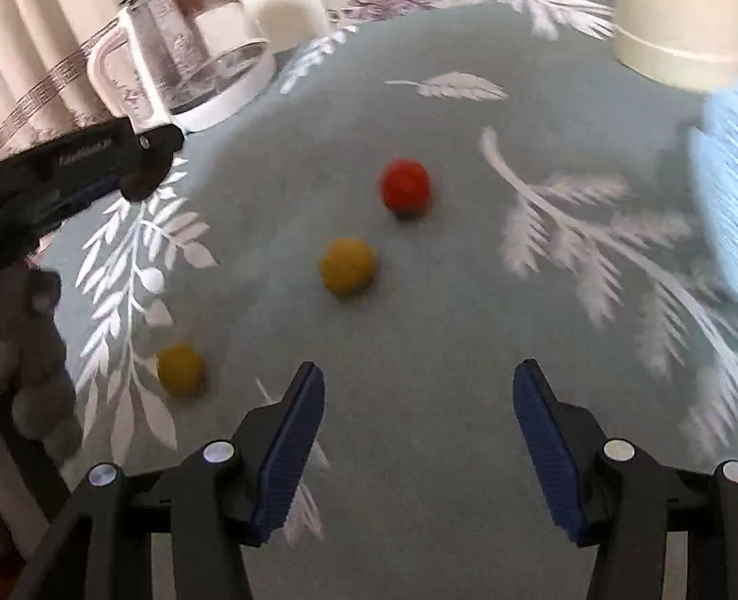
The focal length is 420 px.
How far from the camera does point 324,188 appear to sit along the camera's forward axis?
0.857 ft

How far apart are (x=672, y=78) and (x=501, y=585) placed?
322mm

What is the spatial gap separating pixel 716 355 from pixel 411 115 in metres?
0.24

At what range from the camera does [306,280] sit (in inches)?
8.69

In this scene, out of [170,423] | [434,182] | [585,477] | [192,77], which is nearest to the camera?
[585,477]

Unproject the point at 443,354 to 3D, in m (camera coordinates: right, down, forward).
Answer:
(0.030, 0.022, 0.168)

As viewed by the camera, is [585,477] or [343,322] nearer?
[585,477]

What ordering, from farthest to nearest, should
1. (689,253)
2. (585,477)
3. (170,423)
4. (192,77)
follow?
(192,77), (170,423), (689,253), (585,477)

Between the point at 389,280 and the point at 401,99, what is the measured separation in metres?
0.17

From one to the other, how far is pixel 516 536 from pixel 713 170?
159 millimetres

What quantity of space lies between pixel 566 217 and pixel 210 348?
0.640 feet

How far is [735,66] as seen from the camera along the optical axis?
17.7 cm

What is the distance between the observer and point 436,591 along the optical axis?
11.5cm

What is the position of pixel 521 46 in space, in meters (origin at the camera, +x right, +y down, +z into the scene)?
(0.128, -0.219, 0.297)

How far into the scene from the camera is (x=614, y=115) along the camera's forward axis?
21.0cm

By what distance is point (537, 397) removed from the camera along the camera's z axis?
0.09m

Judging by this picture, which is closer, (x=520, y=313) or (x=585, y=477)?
(x=585, y=477)

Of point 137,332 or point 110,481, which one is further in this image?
point 137,332

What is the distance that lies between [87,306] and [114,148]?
212mm

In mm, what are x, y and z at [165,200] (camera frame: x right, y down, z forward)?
(-184, -84, 337)

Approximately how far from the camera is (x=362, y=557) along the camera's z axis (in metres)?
0.13

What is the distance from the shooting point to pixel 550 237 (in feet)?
0.59

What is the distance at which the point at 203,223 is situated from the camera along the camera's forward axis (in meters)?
0.29
